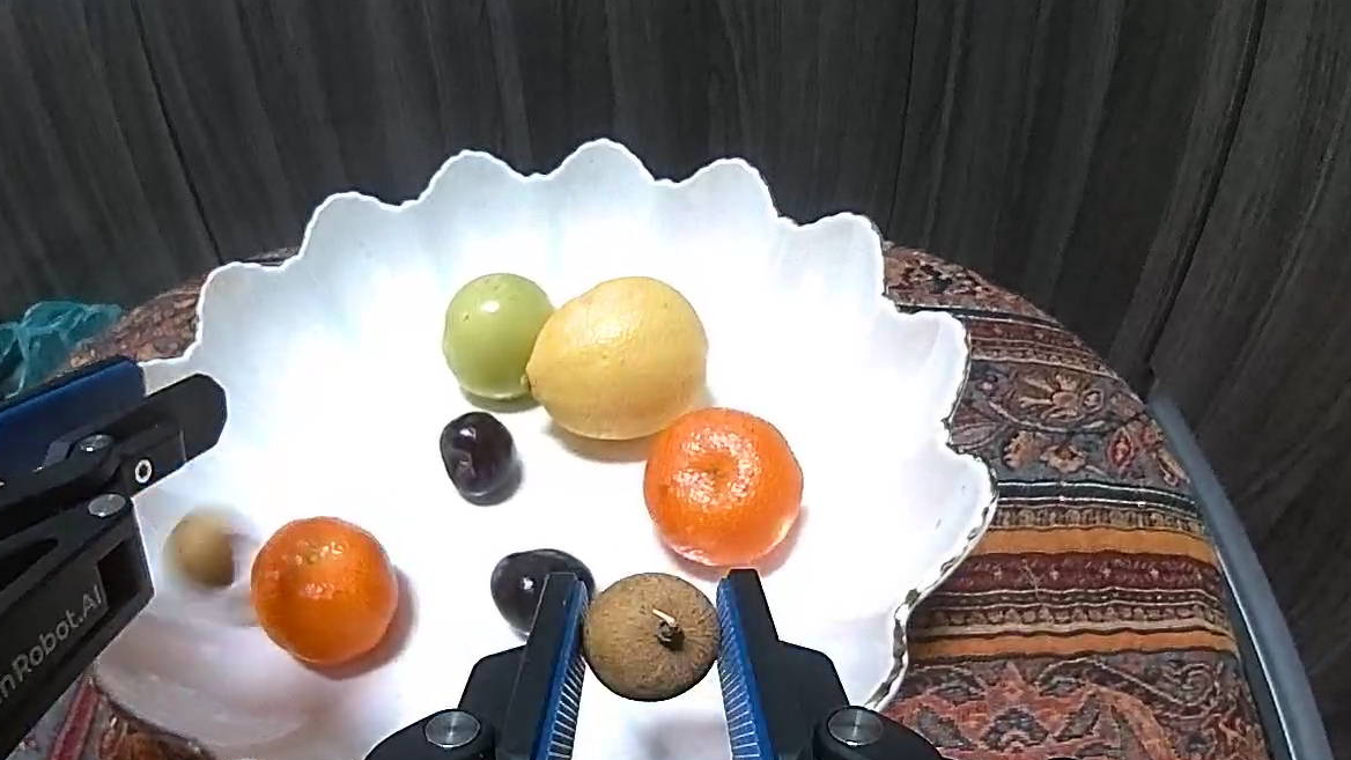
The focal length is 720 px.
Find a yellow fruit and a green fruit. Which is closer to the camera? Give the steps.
Yellow fruit: at (615, 363), depth ≈ 23.1 cm
Green fruit: at (494, 316), depth ≈ 25.5 cm
Comparison: 23.1 < 25.5
Closer: yellow fruit
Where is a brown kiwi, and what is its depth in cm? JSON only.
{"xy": [648, 634], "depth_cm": 10.8}
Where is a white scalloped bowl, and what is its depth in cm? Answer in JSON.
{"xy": [320, 347], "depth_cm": 27.9}
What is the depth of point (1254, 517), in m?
0.26
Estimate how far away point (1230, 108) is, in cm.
24.4
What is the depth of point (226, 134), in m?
0.65
